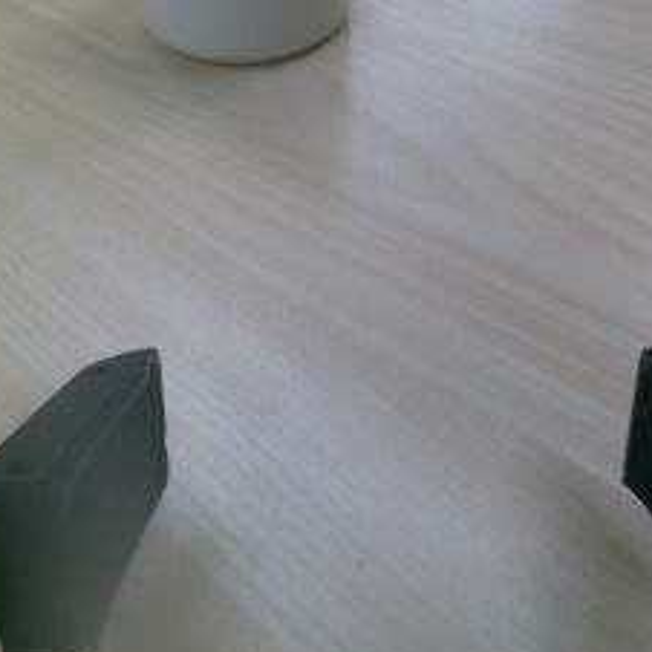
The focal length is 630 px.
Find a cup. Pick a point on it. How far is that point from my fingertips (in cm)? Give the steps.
Where the fingertips would meet: at (389, 382), depth ≈ 11.2 cm
Cup: at (235, 33), depth ≈ 18.3 cm
Ahead = object depth − fingertip depth = 18.3 − 11.2 = 7.1 cm
Right of the fingertips ≈ -3.9 cm
Down from the fingertips ≈ -9.8 cm
Straight-line distance = √(ahead² + right² + down²) = √(7.1² + (-3.9)² + (-9.8)²) = 12.7 cm
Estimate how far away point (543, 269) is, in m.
0.14
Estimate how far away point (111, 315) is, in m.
0.14
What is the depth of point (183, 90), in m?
0.19
